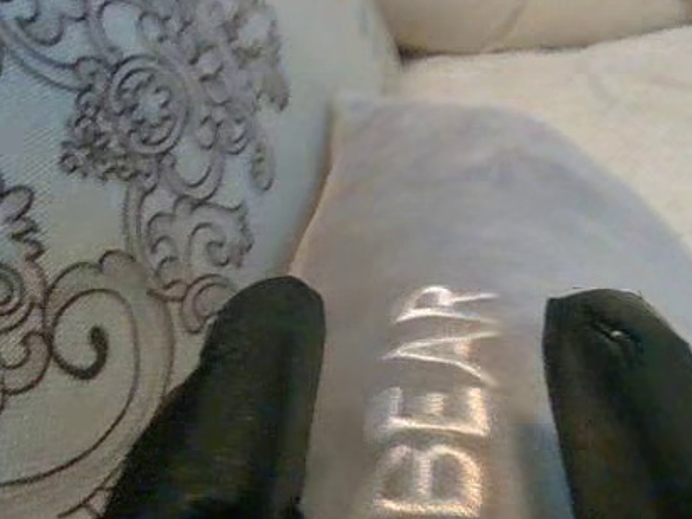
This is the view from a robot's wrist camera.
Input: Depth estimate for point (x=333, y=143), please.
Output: 32.4 cm.
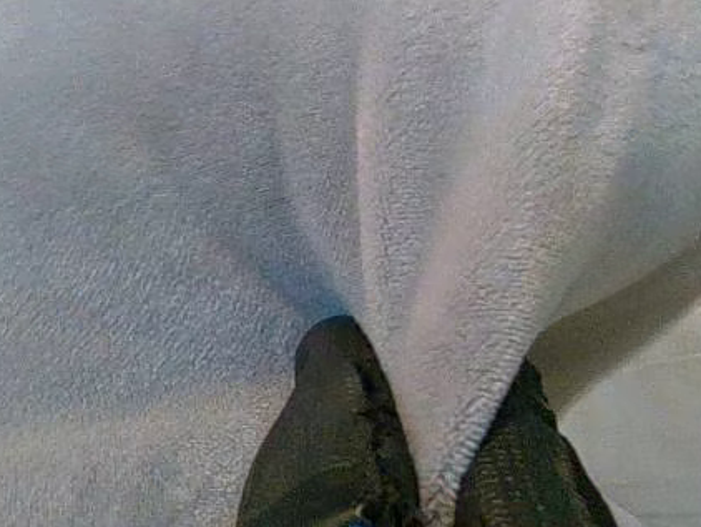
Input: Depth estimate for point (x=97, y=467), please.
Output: 9.1 cm.
